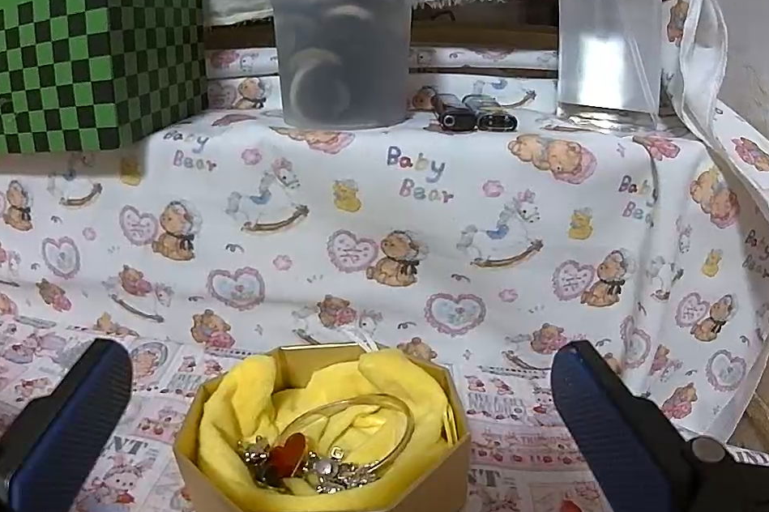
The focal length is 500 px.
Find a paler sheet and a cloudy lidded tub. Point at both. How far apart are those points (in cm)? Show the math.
Paler sheet: at (429, 220), depth ≈ 26.3 cm
Cloudy lidded tub: at (343, 34), depth ≈ 26.4 cm
Gap in the image plane ≈ 11.2 cm
Depth gap = 26.4 − 26.3 = 0.1 cm
Distance = √(gap in the image plane² + depth gap²) = √(11.2² + 0.1²) = 11.2 cm
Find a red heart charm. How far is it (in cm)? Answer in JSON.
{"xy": [295, 451], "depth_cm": 19.8}
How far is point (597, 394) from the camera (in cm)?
8.2
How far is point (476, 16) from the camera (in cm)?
41.0
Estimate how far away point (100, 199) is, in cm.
29.0
